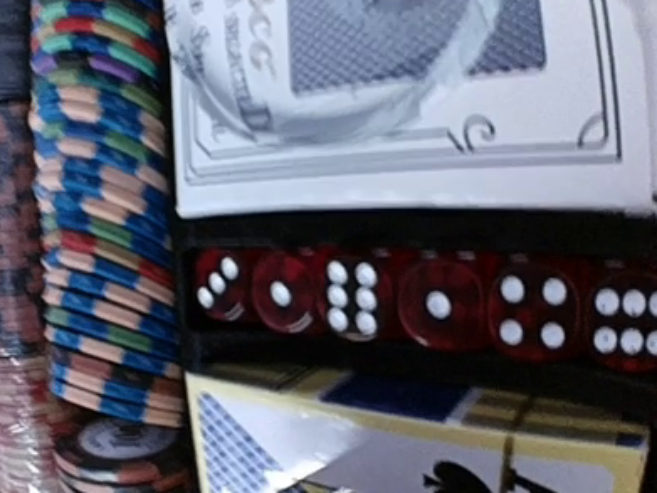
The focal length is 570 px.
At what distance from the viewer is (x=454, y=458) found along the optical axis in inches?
3.38

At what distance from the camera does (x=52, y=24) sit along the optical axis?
112 mm

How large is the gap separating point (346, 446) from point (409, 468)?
1.2 cm

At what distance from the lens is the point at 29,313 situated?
0.138 m

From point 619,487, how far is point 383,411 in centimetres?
4.1

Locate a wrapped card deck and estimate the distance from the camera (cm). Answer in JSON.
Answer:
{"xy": [405, 19], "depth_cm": 7.9}

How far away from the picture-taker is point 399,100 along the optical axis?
0.267 ft

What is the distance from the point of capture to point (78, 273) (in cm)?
11.6

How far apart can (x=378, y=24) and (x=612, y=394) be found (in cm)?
6.6

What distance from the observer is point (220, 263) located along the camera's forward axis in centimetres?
11.8

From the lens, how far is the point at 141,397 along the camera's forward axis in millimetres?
118

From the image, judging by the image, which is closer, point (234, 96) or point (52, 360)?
point (234, 96)

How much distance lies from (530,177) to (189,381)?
0.080 meters

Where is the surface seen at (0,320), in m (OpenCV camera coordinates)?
(-0.088, 0.020, 0.135)

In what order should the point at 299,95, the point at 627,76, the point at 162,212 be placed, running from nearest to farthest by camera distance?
the point at 627,76
the point at 299,95
the point at 162,212

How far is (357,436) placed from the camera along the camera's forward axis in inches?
3.73

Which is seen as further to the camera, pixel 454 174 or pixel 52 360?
pixel 52 360

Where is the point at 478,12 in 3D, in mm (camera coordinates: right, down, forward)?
(21, -32, 73)
